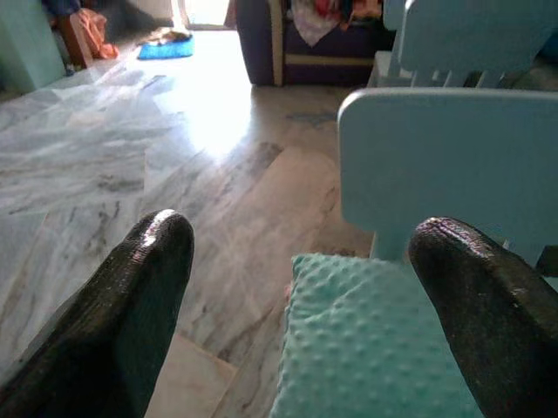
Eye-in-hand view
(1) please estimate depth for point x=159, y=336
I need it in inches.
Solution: 3.1 in
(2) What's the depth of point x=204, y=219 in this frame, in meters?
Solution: 1.163 m
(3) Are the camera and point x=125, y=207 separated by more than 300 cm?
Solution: no
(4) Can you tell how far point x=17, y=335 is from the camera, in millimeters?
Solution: 864 mm
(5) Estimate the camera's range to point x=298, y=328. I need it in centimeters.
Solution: 41.1 cm
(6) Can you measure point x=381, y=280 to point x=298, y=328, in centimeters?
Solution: 12.0 cm
